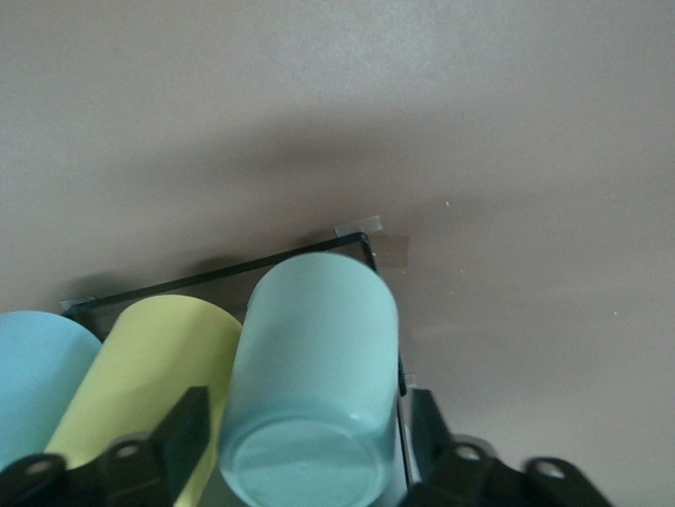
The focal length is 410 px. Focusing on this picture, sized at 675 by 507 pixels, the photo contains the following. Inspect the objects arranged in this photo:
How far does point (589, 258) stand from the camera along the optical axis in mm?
272

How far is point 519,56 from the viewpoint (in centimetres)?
22.7

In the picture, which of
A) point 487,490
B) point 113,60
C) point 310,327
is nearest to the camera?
point 487,490

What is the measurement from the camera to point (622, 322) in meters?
0.291

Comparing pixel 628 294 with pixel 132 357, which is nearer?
pixel 132 357

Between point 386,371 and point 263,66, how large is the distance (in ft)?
0.596

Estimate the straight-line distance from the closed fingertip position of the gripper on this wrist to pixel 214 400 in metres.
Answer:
0.042

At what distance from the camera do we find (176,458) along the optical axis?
4.88 inches

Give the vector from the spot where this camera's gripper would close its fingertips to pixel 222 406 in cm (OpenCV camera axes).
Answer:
(-3.9, 0.3, 0.6)

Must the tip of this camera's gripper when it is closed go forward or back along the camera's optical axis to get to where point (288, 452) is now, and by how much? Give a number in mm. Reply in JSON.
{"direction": "back", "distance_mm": 36}

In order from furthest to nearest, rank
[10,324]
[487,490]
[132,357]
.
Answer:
[10,324]
[132,357]
[487,490]

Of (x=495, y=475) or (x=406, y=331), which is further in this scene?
(x=406, y=331)

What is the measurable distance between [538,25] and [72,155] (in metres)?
0.284

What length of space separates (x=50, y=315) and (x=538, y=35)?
30.0 centimetres

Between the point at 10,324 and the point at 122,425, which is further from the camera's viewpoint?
the point at 10,324

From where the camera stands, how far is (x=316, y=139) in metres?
0.246

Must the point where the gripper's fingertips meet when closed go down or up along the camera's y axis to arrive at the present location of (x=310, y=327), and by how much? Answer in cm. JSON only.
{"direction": "up", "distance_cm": 3.4}

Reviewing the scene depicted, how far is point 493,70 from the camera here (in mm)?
230

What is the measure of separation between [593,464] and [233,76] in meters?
0.407

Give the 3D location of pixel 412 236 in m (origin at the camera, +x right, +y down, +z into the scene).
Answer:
(0.048, -0.012, 0.268)

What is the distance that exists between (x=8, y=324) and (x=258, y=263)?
0.443ft

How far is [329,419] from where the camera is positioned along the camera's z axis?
0.123 metres

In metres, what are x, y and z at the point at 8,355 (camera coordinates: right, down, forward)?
(-0.151, 0.046, 0.184)

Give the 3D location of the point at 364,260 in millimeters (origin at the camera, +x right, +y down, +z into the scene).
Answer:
(16, 3, 271)

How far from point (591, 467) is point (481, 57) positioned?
340 millimetres

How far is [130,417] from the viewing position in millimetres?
151

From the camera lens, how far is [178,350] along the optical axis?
173 millimetres
